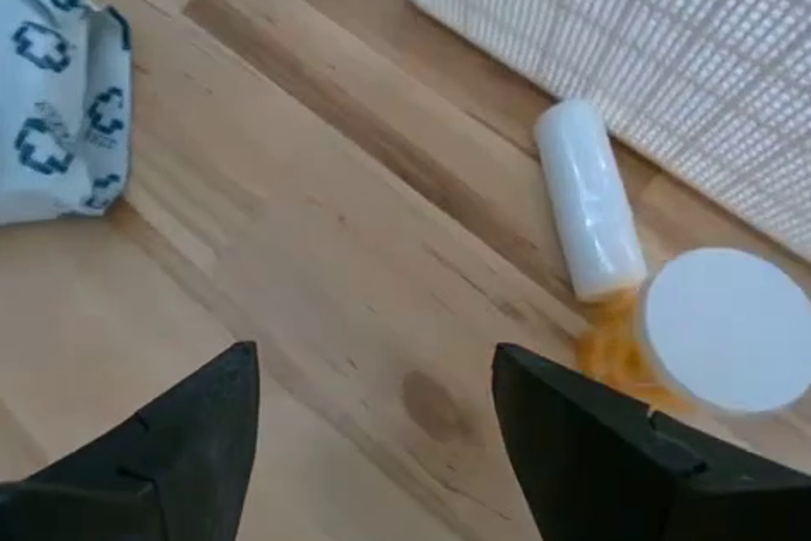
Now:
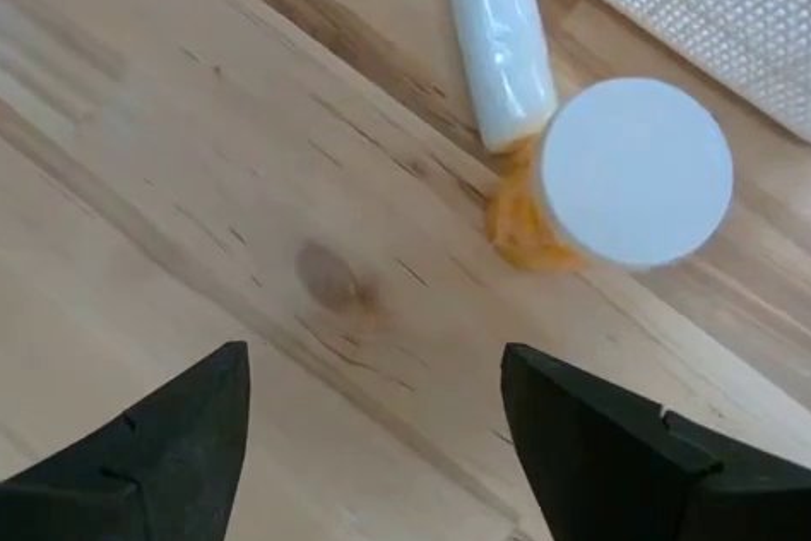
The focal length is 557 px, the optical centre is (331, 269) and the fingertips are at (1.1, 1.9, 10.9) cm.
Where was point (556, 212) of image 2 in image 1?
[660, 357]
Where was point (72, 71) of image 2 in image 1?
[219, 211]
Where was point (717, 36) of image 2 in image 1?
[787, 214]
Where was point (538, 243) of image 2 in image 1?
[635, 386]
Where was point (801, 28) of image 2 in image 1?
out of view
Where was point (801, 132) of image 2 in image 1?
out of view
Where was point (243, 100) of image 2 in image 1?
[362, 244]
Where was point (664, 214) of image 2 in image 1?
[763, 368]
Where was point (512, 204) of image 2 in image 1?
[606, 349]
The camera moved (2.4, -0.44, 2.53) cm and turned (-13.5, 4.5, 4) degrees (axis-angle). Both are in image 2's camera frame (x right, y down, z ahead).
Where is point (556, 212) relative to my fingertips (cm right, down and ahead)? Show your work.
Same point in image 1: (660, 357)
Lens distortion: small
With the camera's turn undone = (660, 357) rotated by (13.5, -4.5, -4) degrees = (603, 203)
Disparity in x = 603 - 556 = 47 px
Pixels from centre = 603 - 331 = 272 px
Depth = (focal length * move right - pixels from centre * move ahead) / disparity = (557 * 2.4 - 272 * 2.53) / 47 = (1336.8 - 688.16) / 47 = 648.64 / 47 = 13.8 cm
Right of the camera = (x - centre x) * depth / focal length = (556 - 331) * 13.8 / 557 = 5.6 cm
Down from the camera = (y - centre y) * depth / focal length = (212 - 269) * 13.8 / 557 = -1.4 cm
Offset = (right, down, depth) - fingertips = (5.6, -1.4, 13.8) - (1.1, 1.9, 10.9) = (4.5, -3.3, 2.9) cm
Would closing now pinch that exact spot? no
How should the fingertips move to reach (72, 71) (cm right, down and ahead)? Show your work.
Same point in image 1: (219, 211)
Lens distortion: small
With the camera's turn undone = (219, 211) rotated by (13.5, -4.5, -4) degrees = (156, 80)
Disparity in x = 156 - 72 = 84 px
Pixels from centre = 156 - 331 = -175 px
Depth = (focal length * move right - pixels from centre * move ahead) / disparity = (557 * 2.4 - (-175) * 2.53) / 84 = (1336.8 - (-442.75)) / 84 = 1779.55 / 84 = 21.2 cm
Right of the camera = (x - centre x) * depth / focal length = (72 - 331) * 21.2 / 557 = -9.9 cm
Down from the camera = (y - centre y) * depth / focal length = (71 - 269) * 21.2 / 557 = -7.5 cm
Offset = (right, down, depth) - fingertips = (-9.9, -7.5, 21.2) - (1.1, 1.9, 10.9) = (-11.0, -9.4, 10.3) cm
Would closing now pinch that exact spot? no
